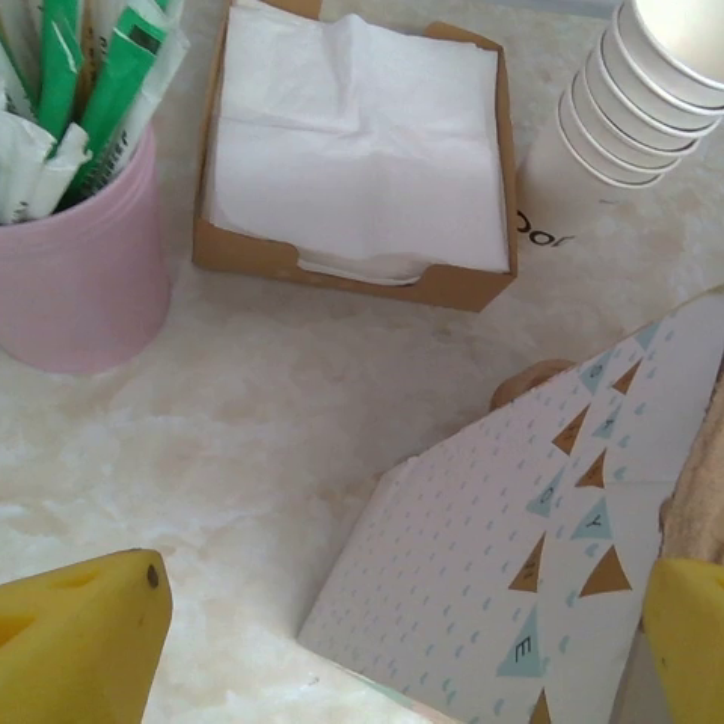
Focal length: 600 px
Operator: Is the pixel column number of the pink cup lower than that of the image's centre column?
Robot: Yes.
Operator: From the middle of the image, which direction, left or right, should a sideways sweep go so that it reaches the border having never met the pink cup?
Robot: Right.
